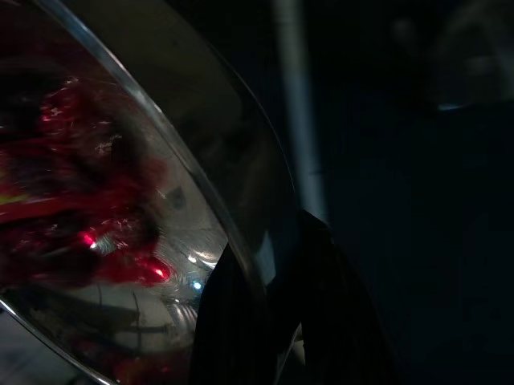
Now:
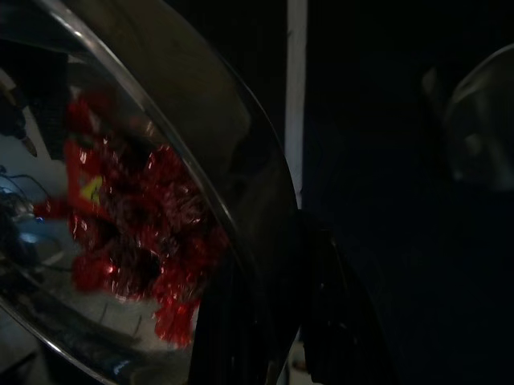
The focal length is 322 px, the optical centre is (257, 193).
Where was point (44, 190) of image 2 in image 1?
hidden
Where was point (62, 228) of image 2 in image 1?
hidden
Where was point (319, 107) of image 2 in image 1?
[332, 103]
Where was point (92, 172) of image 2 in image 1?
hidden
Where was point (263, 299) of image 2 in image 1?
on the gripper
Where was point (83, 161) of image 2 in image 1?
hidden
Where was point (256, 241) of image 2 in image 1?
on the gripper
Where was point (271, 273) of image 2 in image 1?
on the gripper
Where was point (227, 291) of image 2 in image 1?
on the gripper
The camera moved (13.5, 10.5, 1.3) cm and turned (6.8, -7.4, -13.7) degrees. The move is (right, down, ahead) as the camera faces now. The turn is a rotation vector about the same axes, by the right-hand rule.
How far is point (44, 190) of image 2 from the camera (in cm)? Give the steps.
Match in image 1: hidden, so can't triangulate
Depth ≈ 18.1 cm
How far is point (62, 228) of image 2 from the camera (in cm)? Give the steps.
Match in image 1: hidden, so can't triangulate
Depth ≈ 19.2 cm
